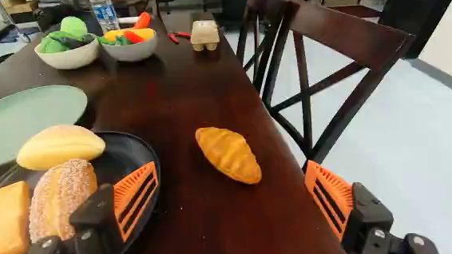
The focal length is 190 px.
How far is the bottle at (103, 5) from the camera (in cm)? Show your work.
True size: about 6.9 cm
Edges: (92, 10), (111, 2)
Size in pixels = sqrt((111 - 92)^2 + (10 - 2)^2) = 21 px
Distance = focal length * true size / size in pixels = 190 * 6.9 / 21 = 62.4 cm
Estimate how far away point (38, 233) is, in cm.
19.1
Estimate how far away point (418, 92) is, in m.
1.74
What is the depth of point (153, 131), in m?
0.38
